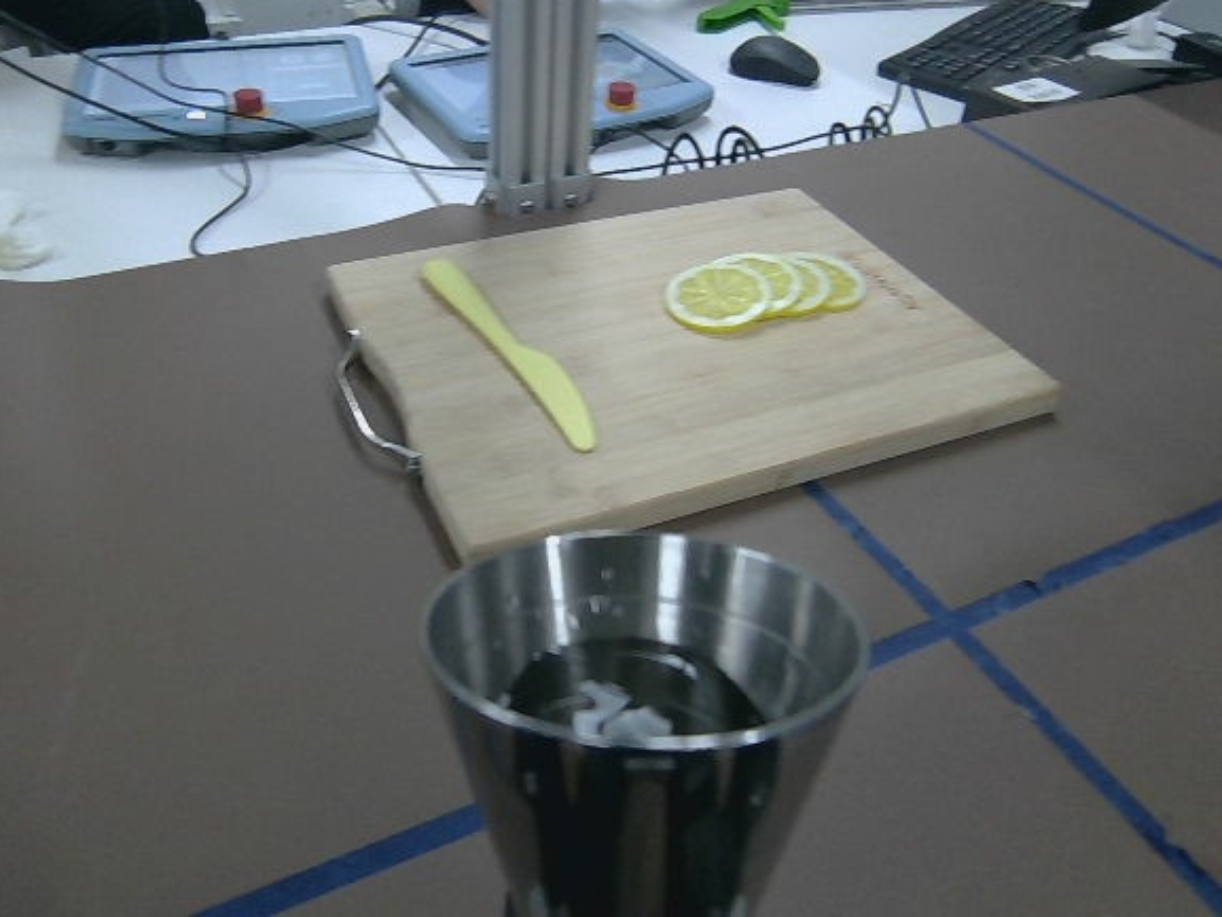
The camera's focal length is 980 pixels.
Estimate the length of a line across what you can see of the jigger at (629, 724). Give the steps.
Physical size ≈ 4.1 cm
Opposite edges: (450, 724), (837, 724)
Size in the image = 837 - 450 = 387 px
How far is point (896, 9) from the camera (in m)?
1.381
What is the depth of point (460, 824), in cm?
32.9
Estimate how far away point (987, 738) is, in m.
0.365
